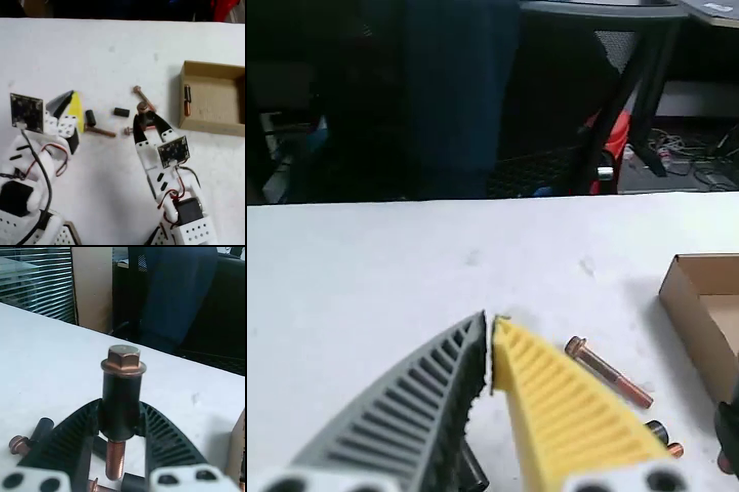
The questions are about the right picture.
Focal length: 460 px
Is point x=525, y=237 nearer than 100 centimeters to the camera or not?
Yes
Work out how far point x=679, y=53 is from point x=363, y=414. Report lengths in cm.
230.4 centimeters
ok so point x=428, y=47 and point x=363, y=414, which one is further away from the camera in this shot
Point x=428, y=47
